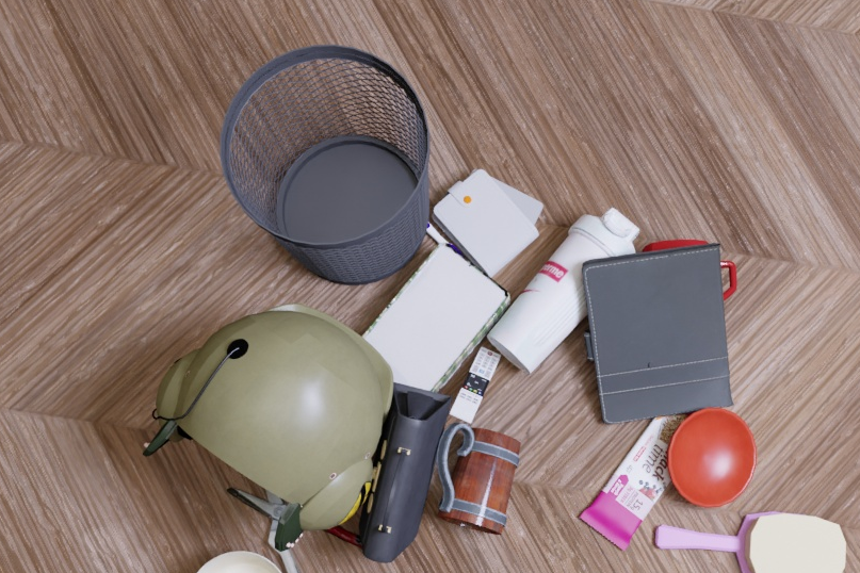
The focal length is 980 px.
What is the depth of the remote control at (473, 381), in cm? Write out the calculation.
Edge pixels: (490, 349), (459, 420)
Real span across the line of sight ≈ 9.4 cm
Span in the image = √((490 - 459)² + (420 - 349)²) = 77 px
Depth = focal length × real span / span in the image = 980 × 9.4 / 77 = 119.6 cm
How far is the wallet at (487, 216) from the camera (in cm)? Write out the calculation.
Edge pixels: (455, 183), (526, 248)
Real span across the line of sight ≈ 12.2 cm
Span in the image = √((526 - 455)² + (248 - 183)²) = 96 px
Depth = focal length × real span / span in the image = 980 × 12.2 / 96 = 124.5 cm
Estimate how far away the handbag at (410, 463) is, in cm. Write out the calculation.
Edge pixels: (424, 390), (378, 562)
Real span across the line of sight ≈ 19.6 cm
Span in the image = √((424 - 378)² + (562 - 390)²) = 178 px
Depth = focal length × real span / span in the image = 980 × 19.6 / 178 = 107.9 cm
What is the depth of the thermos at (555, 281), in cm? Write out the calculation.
Edge pixels: (622, 214), (508, 360)
Real span across the line of sight ≈ 22.7 cm
Span in the image = √((622 - 508)² + (360 - 214)²) = 185 px
Depth = focal length × real span / span in the image = 980 × 22.7 / 185 = 120.2 cm
